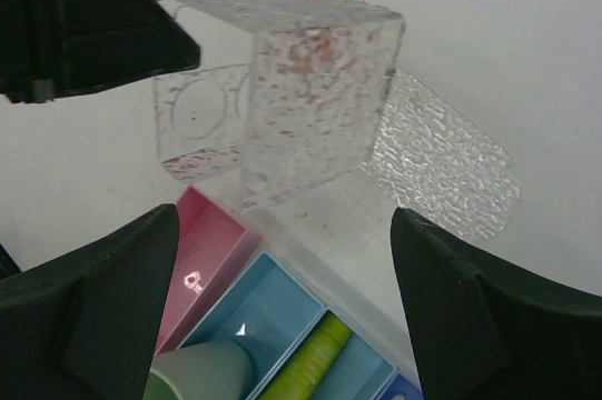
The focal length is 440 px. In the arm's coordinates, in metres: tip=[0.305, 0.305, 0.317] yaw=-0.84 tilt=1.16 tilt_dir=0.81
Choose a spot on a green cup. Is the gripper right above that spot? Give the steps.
Green cup: pixel (198, 383)
Where the gripper would land: (335, 265)
Offset right in the picture: about -0.091 m
Offset up in the picture: about -0.090 m
Picture right, in the arm's axes = (cos(yaw), sin(yaw)) = (cos(-0.84), sin(-0.84)) = (0.667, -0.745)
Picture up, in the arm's axes = (-sin(yaw), cos(yaw)) = (0.745, 0.667)
Move = offset right * picture right + offset up * picture up = -0.091 * (0.667, -0.745) + (-0.090) * (0.745, 0.667) = (-0.128, 0.008) m
New position = tip + move = (0.305, 0.305) + (-0.128, 0.008) = (0.177, 0.313) m
Distance to move = sqrt((-0.128)^2 + 0.008^2) = 0.128 m
Lined up (within 0.02 m)? 0.128 >= 0.02, so no
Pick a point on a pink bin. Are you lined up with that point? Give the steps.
Pink bin: pixel (216, 248)
Where the gripper would land: (335, 265)
Offset right in the picture: about -0.123 m
Offset up in the picture: about 0.017 m
Picture right, in the arm's axes = (cos(yaw), sin(yaw)) = (cos(-0.84), sin(-0.84)) = (0.667, -0.745)
Picture up, in the arm's axes = (-sin(yaw), cos(yaw)) = (0.745, 0.667)
Move = offset right * picture right + offset up * picture up = -0.123 * (0.667, -0.745) + 0.017 * (0.745, 0.667) = (-0.069, 0.103) m
New position = tip + move = (0.305, 0.305) + (-0.069, 0.103) = (0.236, 0.408) m
Distance to move = sqrt((-0.069)^2 + 0.103^2) = 0.124 m
Lined up (within 0.02 m)? 0.124 >= 0.02, so no
